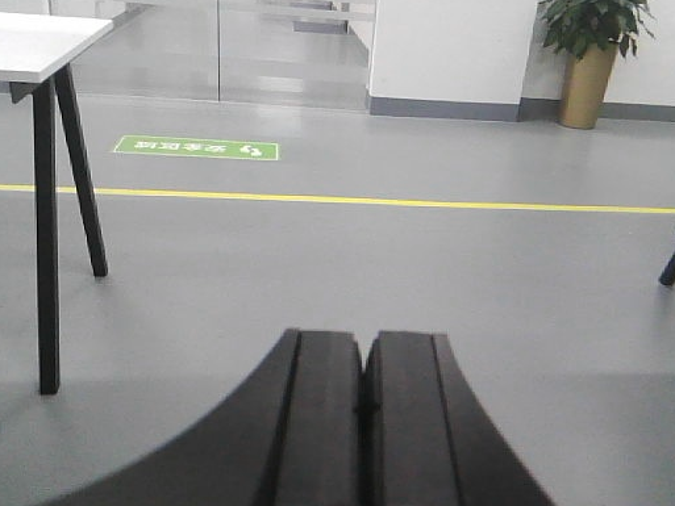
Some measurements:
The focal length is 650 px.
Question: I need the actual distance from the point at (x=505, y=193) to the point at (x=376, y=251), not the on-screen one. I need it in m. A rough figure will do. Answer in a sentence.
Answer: The actual distance between the point at (x=505, y=193) and the point at (x=376, y=251) is close to 0.90 metres.

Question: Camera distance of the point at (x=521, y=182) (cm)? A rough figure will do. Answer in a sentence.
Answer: The camera is separated from the point at (x=521, y=182) by 302 centimetres.

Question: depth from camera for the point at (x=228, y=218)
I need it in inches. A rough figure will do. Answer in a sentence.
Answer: The point at (x=228, y=218) has a depth from the camera of 95 inches.

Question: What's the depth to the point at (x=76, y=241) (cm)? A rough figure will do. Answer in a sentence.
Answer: The point at (x=76, y=241) is at a depth of 215 centimetres.

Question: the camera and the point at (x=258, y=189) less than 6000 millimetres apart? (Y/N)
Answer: Y

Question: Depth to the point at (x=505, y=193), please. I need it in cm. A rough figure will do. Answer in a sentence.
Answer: The camera sees the point at (x=505, y=193) at a depth of 285 centimetres.

